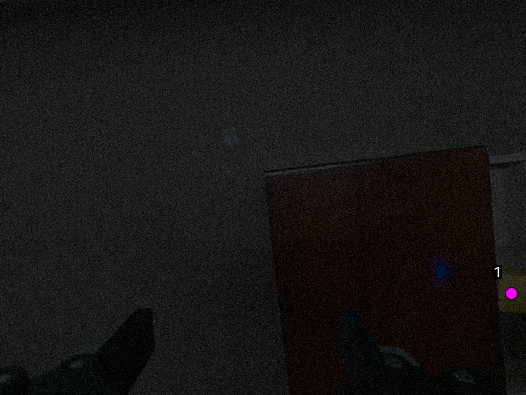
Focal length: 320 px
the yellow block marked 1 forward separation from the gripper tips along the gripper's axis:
242 millimeters
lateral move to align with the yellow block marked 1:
right by 330 millimeters
